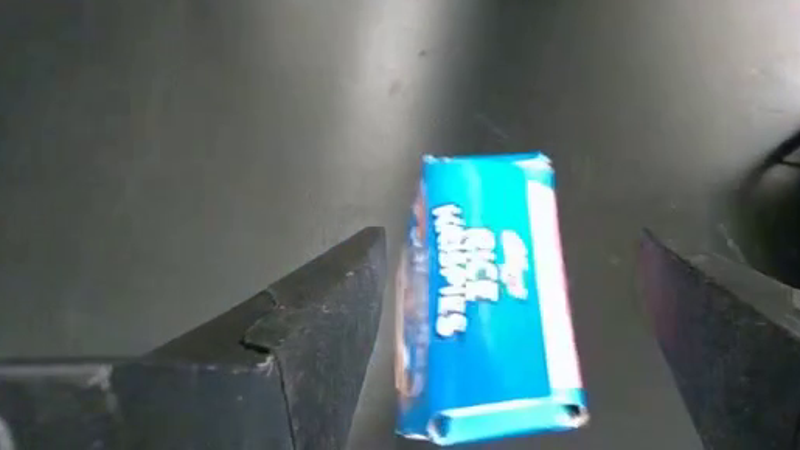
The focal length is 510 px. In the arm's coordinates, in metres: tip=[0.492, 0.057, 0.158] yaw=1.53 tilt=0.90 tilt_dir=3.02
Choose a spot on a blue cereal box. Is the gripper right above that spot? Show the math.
Blue cereal box: at (486, 357)
Spot straight below the gripper: (510, 285)
Error right in the image ≈ -0.005 m
Error up in the image ≈ -0.017 m
Image right, in the arm's axes = (cos(yaw), sin(yaw)) = (cos(1.53), sin(1.53)) = (0.041, 0.999)
Image up, in the arm's axes = (-sin(yaw), cos(yaw)) = (-0.999, 0.041)
Move = error right × image right + error up × image up = -0.005 × (0.041, 0.999) + (-0.017) × (-0.999, 0.041) = (0.017, -0.006) m
Target = tip + move = (0.492, 0.057) + (0.017, -0.006) = (0.509, 0.051) m
Length of the move = √(0.017² + (-0.006)²) = 0.018 m
Lined up (within 0.02 m)? 0.018 < 0.02, so yes
